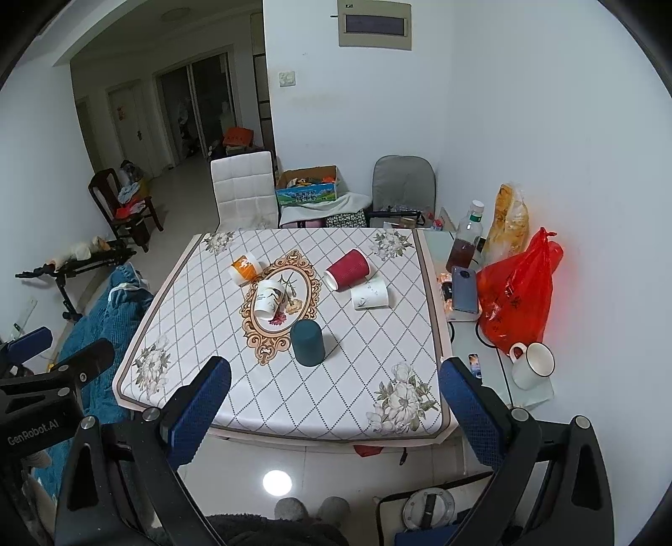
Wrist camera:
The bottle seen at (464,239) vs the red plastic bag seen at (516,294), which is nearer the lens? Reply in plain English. Of the bottle seen at (464,239) and the red plastic bag seen at (516,294), the camera is closer to the red plastic bag.
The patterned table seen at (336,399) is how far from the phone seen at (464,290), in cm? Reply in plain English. The patterned table seen at (336,399) lies at a distance from the phone seen at (464,290) of about 46.6 cm.
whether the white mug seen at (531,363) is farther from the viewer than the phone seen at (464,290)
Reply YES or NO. NO.
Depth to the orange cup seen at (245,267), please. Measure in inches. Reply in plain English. The orange cup seen at (245,267) lies at roughly 30.4 in from the camera.
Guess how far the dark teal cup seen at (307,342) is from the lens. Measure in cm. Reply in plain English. The estimated depth of the dark teal cup seen at (307,342) from the camera is 54.7 cm.
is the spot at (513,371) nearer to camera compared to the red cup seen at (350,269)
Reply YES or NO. YES.
